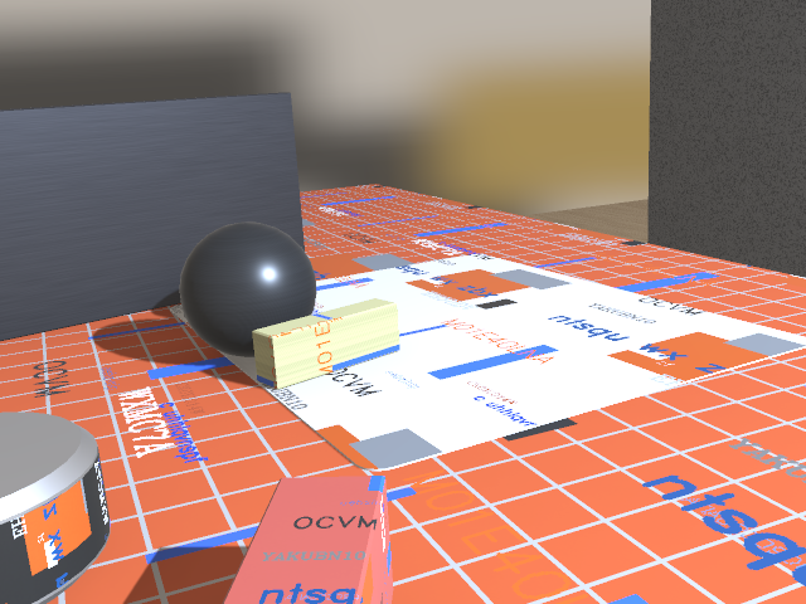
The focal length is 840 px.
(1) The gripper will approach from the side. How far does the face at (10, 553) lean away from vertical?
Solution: 0°.
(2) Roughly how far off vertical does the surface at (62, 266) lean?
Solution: 0°.
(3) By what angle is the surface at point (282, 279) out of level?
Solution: 76°.
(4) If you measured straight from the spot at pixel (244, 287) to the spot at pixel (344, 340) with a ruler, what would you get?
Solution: 5.3 centimeters.
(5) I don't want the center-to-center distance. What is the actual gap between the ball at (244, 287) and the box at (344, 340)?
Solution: 0.6 centimeters.
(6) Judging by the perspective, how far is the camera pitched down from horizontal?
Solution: 14°.
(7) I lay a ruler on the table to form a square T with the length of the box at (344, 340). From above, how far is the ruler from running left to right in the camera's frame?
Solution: 50°.
